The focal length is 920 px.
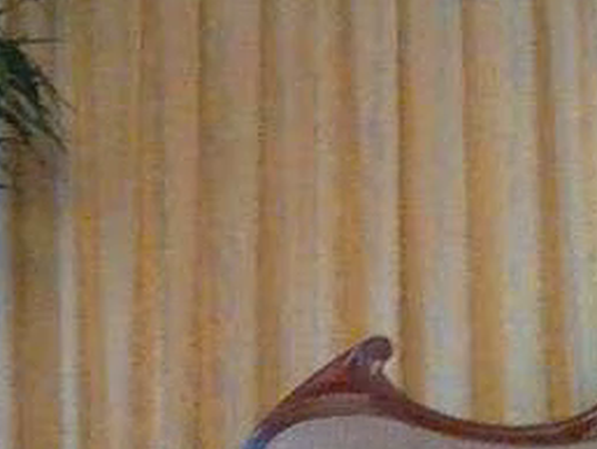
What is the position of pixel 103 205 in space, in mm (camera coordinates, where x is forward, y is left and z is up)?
(2458, 531, 49)

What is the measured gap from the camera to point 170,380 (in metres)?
2.436

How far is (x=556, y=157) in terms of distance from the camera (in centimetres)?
236.9

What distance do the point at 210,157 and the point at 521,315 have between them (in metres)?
0.909

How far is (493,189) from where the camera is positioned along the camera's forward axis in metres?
2.386

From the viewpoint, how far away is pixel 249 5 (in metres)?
2.454

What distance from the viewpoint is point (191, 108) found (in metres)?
2.452

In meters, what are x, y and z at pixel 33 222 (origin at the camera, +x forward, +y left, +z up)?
(2.462, 0.725, 0.005)

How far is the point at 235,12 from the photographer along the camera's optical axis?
8.059ft

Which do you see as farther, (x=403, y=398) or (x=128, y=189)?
(x=128, y=189)

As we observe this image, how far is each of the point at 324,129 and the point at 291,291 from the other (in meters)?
0.434

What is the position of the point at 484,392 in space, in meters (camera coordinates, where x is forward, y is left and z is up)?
(2.384, -0.479, -0.436)

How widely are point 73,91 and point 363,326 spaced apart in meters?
1.006

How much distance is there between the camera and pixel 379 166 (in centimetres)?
239.7

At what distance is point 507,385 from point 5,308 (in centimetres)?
135.3

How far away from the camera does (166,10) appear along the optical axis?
246.9 centimetres

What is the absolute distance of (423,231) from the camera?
2390 mm

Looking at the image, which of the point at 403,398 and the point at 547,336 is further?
the point at 547,336

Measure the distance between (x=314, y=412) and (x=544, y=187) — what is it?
91.4 centimetres

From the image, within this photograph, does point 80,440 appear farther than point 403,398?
Yes

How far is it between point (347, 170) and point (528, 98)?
0.494 meters
